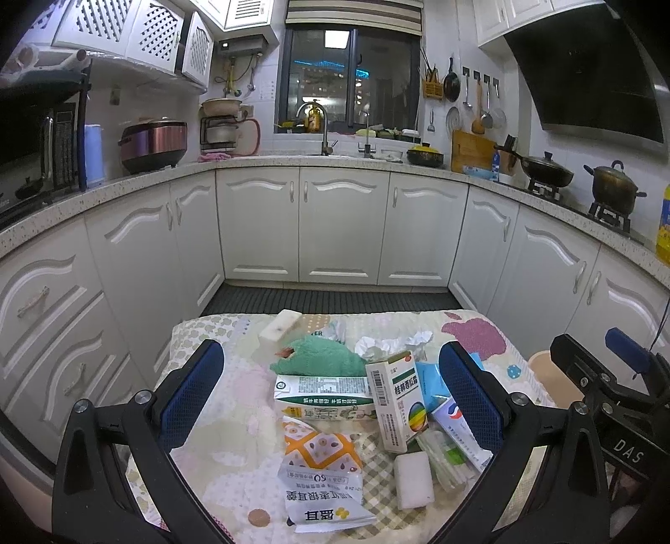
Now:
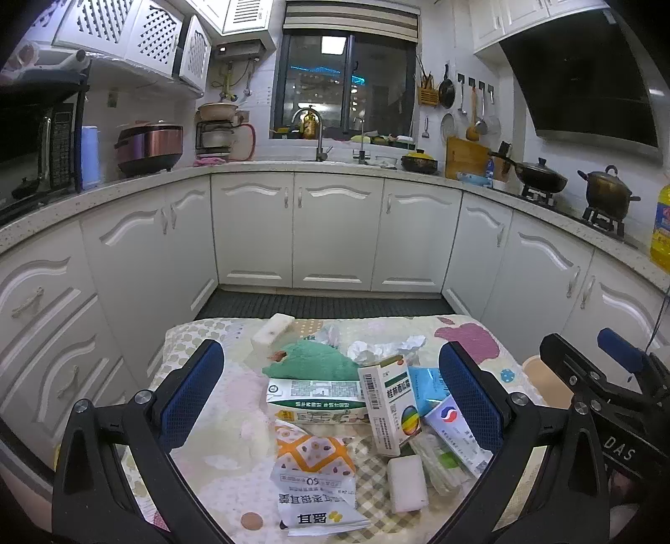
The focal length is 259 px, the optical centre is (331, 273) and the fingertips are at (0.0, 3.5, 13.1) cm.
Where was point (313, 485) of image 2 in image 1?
[320, 482]
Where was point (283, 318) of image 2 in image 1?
[290, 314]
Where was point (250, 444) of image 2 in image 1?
[257, 439]
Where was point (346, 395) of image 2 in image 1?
[354, 391]
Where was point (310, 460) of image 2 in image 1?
[318, 456]
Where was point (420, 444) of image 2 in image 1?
[426, 440]
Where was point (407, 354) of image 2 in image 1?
[415, 350]
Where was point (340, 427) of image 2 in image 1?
[347, 423]
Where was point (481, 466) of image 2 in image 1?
[485, 464]
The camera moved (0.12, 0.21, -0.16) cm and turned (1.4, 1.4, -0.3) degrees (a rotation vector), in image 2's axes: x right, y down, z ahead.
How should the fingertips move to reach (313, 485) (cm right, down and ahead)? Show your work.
In image 1: (320, 482)
Lens distortion: too large to triangulate
Estimated depth ≈ 17.4 cm
Right of the camera ≈ -1.6 cm
Down from the camera ≈ 19.1 cm
From the fingertips = (right, down, depth) − fingertips = (-1.6, 19.1, 17.4) − (0.0, 3.5, 13.1) = (-1.6, 15.6, 4.3) cm
Is that point where the fingertips would close? no
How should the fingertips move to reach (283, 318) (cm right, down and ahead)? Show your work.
In image 1: (290, 314)
Lens distortion: small
Corrected for the turn = (290, 314) rotated by (-1.4, -1.4, 0.3) degrees = (283, 320)
Shift in y = 320 − 318 = 2 px, too small to triangulate
Estimated depth ≈ 31.3 cm
Right of the camera ≈ -6.0 cm
Down from the camera ≈ 5.5 cm
From the fingertips = (right, down, depth) − fingertips = (-6.0, 5.5, 31.3) − (0.0, 3.5, 13.1) = (-6.0, 2.0, 18.2) cm
Is that point where the fingertips would close? no
